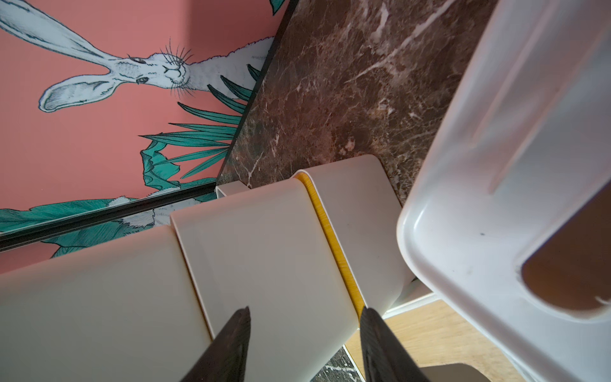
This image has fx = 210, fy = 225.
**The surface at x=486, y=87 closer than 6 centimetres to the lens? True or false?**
False

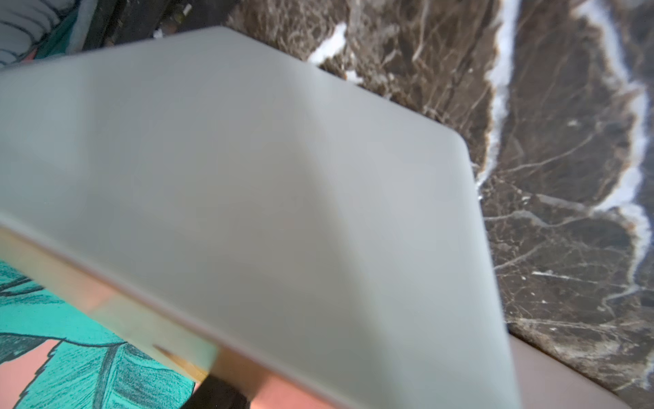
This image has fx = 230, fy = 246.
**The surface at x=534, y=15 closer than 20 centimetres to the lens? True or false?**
True

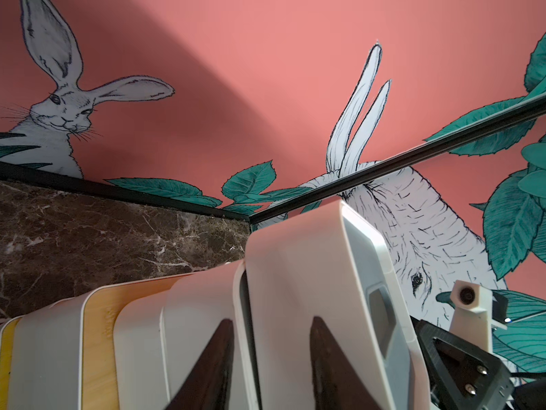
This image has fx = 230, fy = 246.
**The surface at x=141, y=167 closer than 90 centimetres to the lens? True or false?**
True

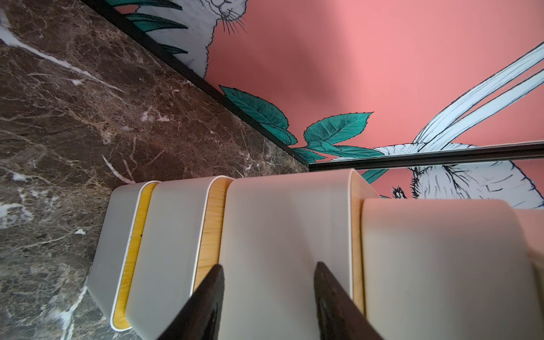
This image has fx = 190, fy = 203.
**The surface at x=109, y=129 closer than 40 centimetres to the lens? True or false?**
True

